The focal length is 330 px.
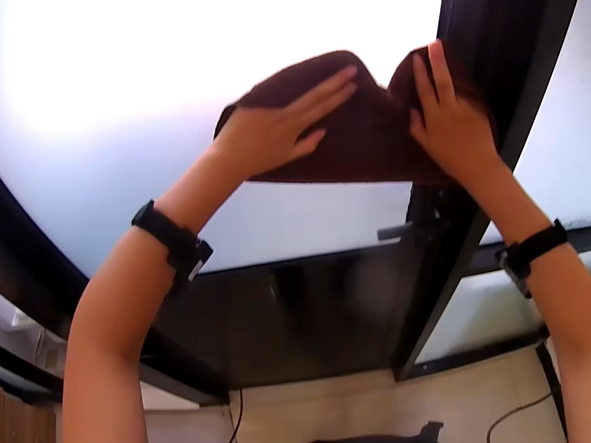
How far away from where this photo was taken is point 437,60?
0.27 metres

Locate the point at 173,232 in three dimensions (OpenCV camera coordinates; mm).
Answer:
(-108, 7, 275)

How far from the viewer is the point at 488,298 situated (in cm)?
89.7

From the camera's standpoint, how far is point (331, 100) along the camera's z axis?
1.063 ft

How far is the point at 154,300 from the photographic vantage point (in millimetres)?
269

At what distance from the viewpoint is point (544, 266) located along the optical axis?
23.9 centimetres

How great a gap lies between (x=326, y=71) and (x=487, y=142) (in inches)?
7.11

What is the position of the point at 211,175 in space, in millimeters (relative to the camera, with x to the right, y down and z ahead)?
(-82, -44, 308)

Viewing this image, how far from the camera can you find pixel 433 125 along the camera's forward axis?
31.6 centimetres

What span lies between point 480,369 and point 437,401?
10.81 inches

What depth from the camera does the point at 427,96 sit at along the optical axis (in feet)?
1.00

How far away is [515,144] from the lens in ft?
0.99

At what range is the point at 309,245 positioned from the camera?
545 mm

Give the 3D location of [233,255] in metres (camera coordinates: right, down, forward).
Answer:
(-0.106, 0.055, 0.553)
